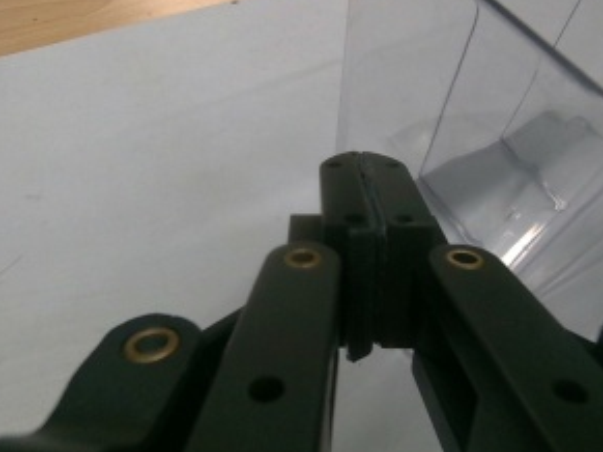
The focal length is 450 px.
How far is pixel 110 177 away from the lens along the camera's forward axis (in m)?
0.169

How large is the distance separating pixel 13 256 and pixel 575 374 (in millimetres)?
160

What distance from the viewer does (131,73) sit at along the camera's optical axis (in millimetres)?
200

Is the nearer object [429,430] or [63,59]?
[429,430]

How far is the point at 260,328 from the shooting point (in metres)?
0.065

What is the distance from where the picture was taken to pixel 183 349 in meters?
0.064

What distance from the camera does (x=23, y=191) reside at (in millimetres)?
164

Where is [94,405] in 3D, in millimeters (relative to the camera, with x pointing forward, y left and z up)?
(55, 25, -21)

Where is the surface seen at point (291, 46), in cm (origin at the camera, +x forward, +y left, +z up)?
(21.2, 0.4, 8.4)

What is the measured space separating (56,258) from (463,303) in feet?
0.434

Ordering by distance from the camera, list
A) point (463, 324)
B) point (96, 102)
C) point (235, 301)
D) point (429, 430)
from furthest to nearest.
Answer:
point (96, 102), point (235, 301), point (429, 430), point (463, 324)

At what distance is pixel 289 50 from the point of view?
8.26 inches

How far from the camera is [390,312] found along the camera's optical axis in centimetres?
9.0

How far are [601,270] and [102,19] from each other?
0.862 feet

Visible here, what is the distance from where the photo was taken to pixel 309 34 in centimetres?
21.7

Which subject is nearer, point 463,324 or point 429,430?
point 463,324

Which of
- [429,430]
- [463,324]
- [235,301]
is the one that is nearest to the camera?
[463,324]

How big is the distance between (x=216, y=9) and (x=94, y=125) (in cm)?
9.0

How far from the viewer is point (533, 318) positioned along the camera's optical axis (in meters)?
0.064

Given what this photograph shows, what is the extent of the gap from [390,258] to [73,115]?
15.5cm

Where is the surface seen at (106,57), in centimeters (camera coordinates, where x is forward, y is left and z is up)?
(20.6, 8.6, 7.5)

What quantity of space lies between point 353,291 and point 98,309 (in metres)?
0.089

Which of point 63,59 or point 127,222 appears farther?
point 63,59
